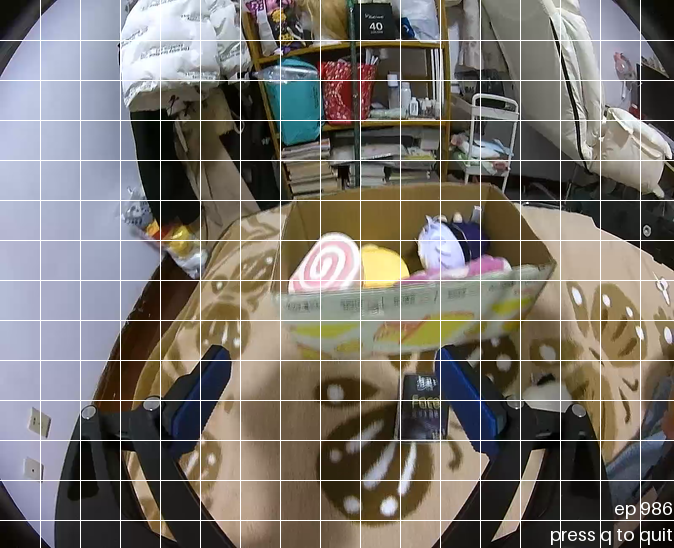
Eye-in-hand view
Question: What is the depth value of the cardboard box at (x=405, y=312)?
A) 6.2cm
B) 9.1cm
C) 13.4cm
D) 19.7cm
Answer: D

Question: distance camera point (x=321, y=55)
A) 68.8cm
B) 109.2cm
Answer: A

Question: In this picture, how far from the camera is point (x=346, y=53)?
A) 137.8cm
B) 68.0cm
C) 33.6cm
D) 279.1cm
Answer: B

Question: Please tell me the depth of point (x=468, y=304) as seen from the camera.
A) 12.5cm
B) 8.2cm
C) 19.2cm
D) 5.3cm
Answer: C

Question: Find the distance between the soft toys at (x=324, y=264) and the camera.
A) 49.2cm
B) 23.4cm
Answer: B

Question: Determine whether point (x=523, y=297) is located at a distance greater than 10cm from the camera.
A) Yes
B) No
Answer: A

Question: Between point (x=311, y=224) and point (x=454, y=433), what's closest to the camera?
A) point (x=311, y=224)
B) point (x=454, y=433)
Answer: B

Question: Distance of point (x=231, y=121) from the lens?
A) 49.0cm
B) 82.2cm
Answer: B

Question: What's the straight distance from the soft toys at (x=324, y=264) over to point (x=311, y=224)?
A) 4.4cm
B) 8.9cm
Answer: B

